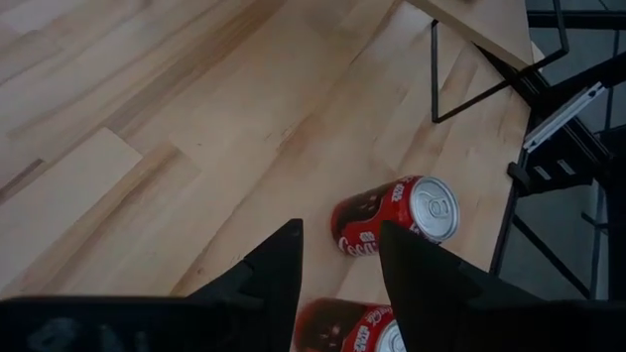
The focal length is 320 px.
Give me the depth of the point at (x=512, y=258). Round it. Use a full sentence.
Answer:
The estimated depth of the point at (x=512, y=258) from the camera is 175cm.
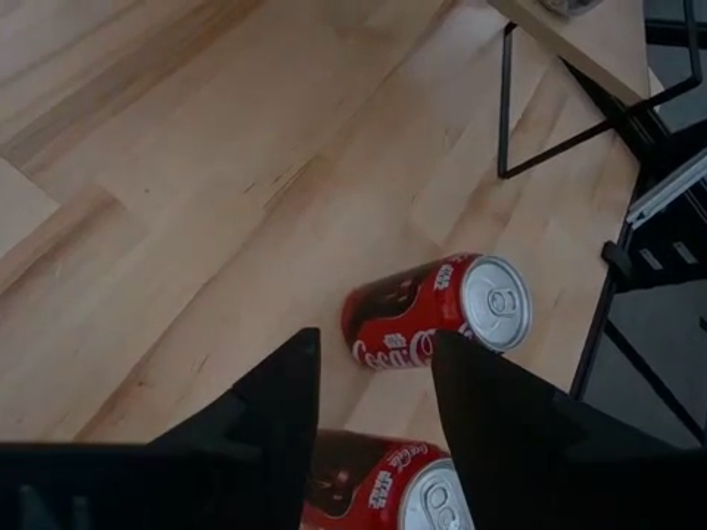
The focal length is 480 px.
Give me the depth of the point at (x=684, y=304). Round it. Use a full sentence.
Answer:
The estimated depth of the point at (x=684, y=304) from the camera is 232cm.
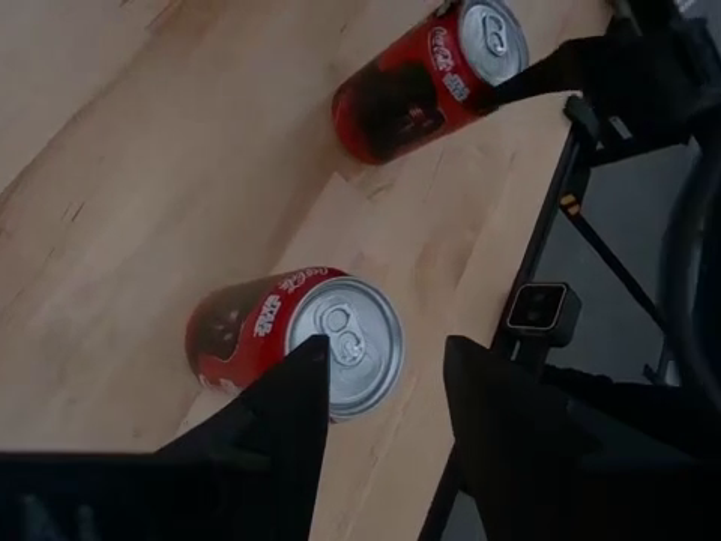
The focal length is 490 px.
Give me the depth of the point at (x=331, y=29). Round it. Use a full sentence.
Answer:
The estimated depth of the point at (x=331, y=29) from the camera is 36cm.
